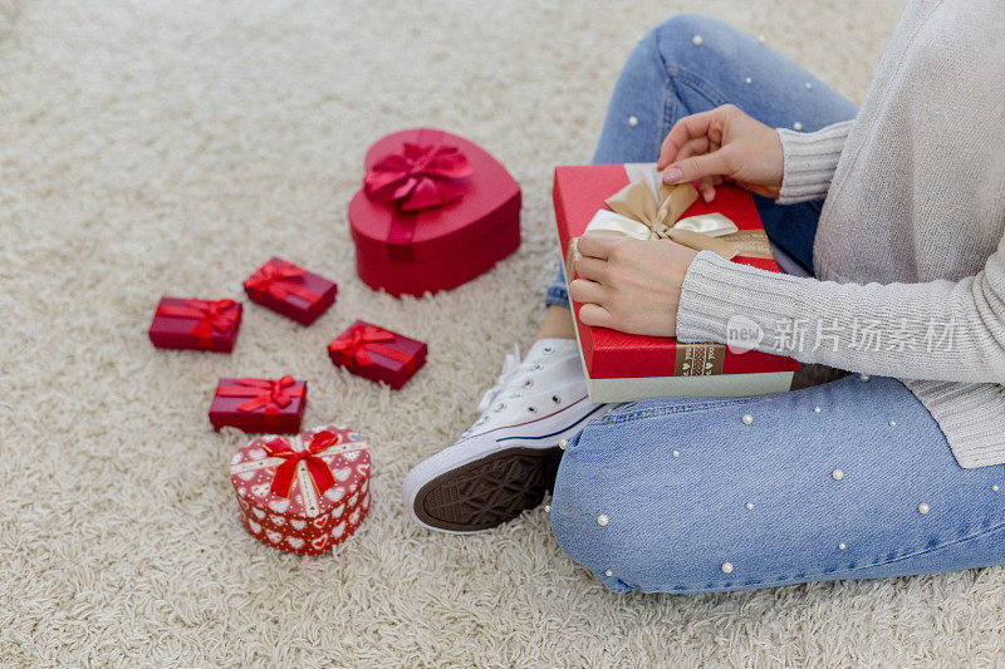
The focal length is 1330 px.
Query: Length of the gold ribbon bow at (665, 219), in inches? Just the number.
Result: 5.7
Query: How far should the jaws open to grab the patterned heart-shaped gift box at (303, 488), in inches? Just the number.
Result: 4.5
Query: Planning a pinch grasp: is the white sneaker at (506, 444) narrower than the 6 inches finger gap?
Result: yes
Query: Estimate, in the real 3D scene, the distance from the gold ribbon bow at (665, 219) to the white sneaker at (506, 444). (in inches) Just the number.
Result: 9.2
